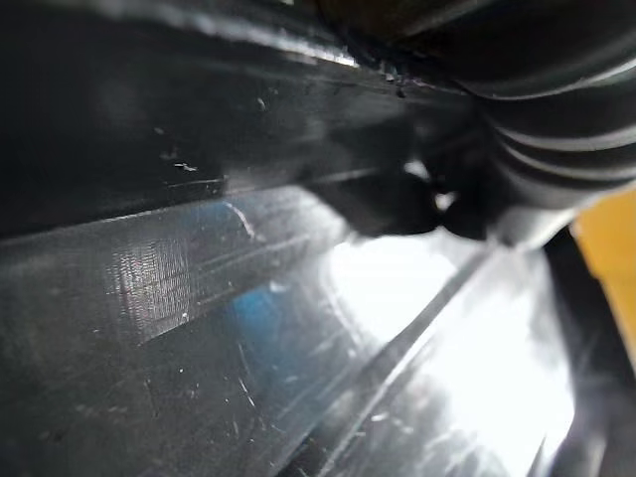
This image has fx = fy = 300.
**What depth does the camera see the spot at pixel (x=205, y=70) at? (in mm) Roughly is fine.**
Approximately 46 mm

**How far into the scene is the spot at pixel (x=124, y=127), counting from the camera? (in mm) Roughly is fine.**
Approximately 47 mm

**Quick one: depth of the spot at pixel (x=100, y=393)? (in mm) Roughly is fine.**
Approximately 50 mm

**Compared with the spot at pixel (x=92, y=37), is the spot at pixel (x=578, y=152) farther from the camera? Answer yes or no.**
Yes

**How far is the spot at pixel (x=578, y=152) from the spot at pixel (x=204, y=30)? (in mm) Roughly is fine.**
Approximately 89 mm

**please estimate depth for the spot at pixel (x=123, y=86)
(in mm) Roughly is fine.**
Approximately 43 mm

